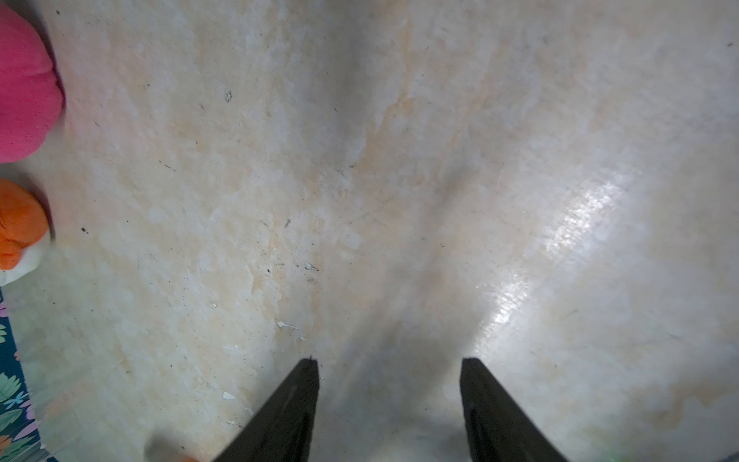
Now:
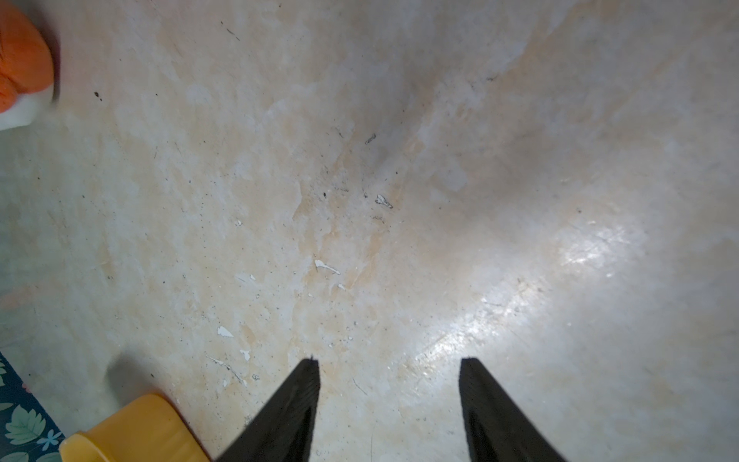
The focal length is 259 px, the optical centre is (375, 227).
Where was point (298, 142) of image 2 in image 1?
[238, 236]
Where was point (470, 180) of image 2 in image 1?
[363, 239]
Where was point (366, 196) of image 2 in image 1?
[298, 266]
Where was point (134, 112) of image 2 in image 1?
[114, 237]
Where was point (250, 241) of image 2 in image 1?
[226, 318]
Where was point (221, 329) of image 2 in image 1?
[225, 394]
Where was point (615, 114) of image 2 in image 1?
[439, 175]
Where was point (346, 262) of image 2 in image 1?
[300, 318]
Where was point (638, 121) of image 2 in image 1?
[455, 176]
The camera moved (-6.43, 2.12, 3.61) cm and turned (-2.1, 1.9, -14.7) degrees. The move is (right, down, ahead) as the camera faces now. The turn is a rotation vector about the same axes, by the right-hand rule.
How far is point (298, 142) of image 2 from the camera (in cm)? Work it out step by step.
In image 1: (238, 236)
Lens distortion: small
Corrected for the turn = (238, 236) rotated by (2.1, -1.9, 14.7) degrees = (230, 190)
Disparity in x = 230 - 298 = -68 px
Pixels from centre = 230 - 375 = -145 px
Depth = (focal length * move right - pixels from centre * move ahead) / disparity = (259 * (-6.43) - (-145) * 3.61) / (-68) = (-1665.37 - (-523.45)) / (-68) = -1141.92 / (-68) = 16.8 cm
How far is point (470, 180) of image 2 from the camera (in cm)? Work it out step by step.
In image 1: (363, 239)
Lens distortion: small
Corrected for the turn = (363, 239) rotated by (2.1, -1.9, 14.7) degrees = (353, 225)
Disparity in x = 353 - 470 = -117 px
Pixels from centre = 353 - 375 = -22 px
Depth = (focal length * move right - pixels from centre * move ahead) / disparity = (259 * (-6.43) - (-22) * 3.61) / (-117) = (-1665.37 - (-79.42)) / (-117) = -1585.95 / (-117) = 13.6 cm
